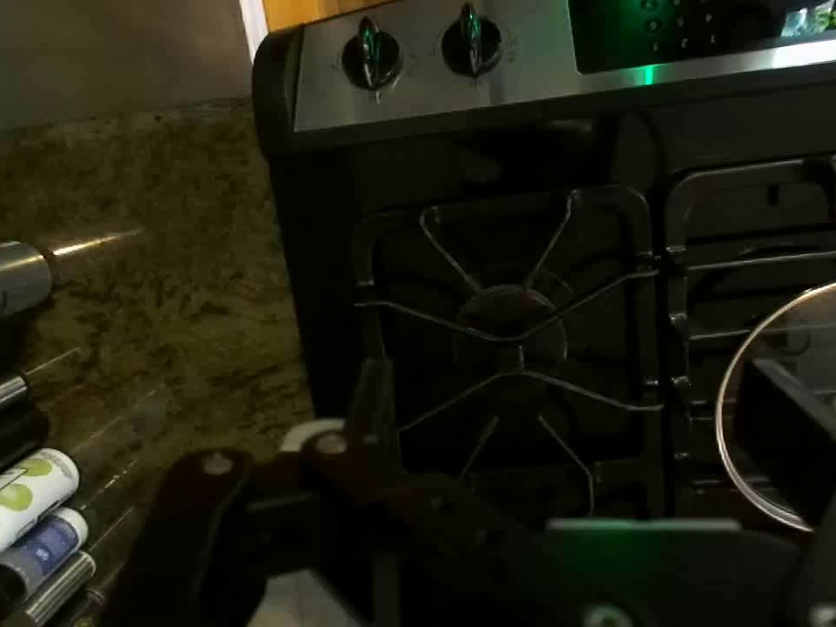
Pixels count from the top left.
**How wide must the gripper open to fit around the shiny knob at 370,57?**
0.044 metres wide.

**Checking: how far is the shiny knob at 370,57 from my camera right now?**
Its depth is about 0.484 metres.

